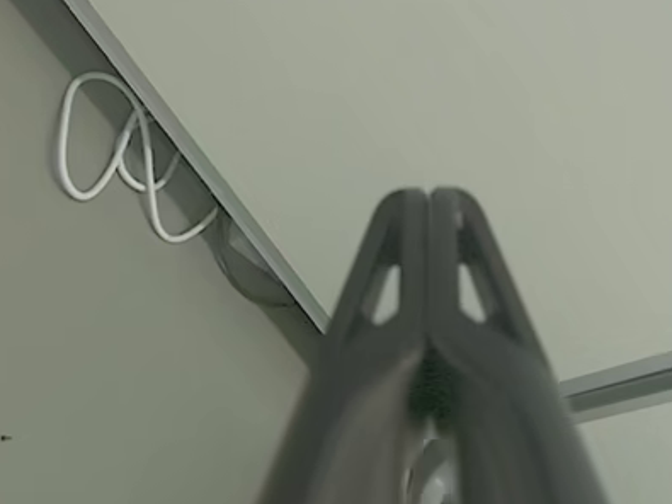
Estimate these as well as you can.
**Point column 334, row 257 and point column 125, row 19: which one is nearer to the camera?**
point column 125, row 19

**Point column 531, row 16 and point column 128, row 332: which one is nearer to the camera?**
point column 531, row 16

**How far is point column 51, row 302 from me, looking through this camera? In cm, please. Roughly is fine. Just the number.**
72

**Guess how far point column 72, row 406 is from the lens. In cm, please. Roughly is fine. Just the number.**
71

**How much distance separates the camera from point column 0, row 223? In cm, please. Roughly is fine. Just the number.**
70

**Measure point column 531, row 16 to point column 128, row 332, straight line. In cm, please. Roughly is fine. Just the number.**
45

